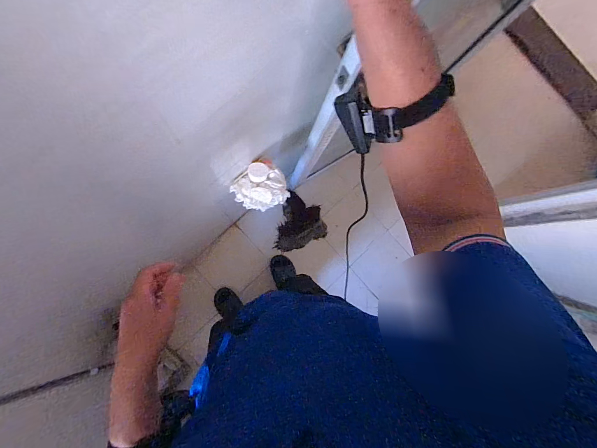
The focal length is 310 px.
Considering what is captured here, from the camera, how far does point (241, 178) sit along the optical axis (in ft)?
2.950

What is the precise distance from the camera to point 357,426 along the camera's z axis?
666mm

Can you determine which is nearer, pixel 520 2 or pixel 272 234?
pixel 520 2

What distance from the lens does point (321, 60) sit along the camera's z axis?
69.4cm

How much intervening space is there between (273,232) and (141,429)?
133.0 centimetres

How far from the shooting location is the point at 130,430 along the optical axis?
399 millimetres

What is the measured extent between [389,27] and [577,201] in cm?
147.2

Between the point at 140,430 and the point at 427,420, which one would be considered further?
the point at 427,420

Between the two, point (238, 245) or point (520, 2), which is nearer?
point (520, 2)

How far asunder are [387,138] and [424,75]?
0.069 m

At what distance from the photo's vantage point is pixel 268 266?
5.681 ft

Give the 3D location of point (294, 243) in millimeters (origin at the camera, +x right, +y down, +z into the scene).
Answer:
(-22, 112, 1745)

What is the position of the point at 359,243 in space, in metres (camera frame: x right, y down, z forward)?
(0.346, 0.108, 1.728)

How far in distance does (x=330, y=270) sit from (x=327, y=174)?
1.799 feet

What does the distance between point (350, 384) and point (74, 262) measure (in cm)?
72.1

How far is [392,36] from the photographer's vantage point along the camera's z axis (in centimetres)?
25.8

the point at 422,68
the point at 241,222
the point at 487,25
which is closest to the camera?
the point at 422,68

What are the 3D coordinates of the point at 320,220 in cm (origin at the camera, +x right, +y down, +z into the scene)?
(12.2, -1.7, 171.7)

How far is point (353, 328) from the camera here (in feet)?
2.464

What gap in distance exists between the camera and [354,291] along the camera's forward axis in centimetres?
176.4

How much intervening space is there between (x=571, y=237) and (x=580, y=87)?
150.0 centimetres

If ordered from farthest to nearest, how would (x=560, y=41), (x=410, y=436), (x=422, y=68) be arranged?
1. (x=560, y=41)
2. (x=410, y=436)
3. (x=422, y=68)

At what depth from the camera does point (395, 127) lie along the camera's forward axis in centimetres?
31.4
